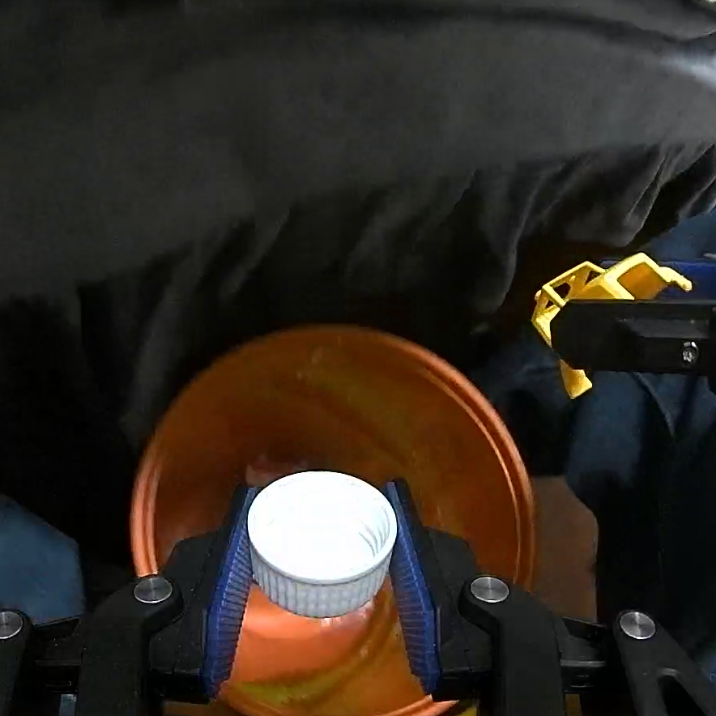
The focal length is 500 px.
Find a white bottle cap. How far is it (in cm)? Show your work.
Pixel: (322, 553)
Opposite edges: (249, 545), (394, 545)
Span in the image = 394 - 249 = 145 px
Actual span ≈ 3.0 cm
Distance from the camera = focal length * actual span / span in the image = 500 * 3.0 / 145 = 10.3 cm
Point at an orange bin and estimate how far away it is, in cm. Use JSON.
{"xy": [450, 419], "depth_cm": 32.8}
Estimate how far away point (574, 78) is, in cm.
19.9
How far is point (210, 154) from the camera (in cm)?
16.6
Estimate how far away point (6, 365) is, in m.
0.22
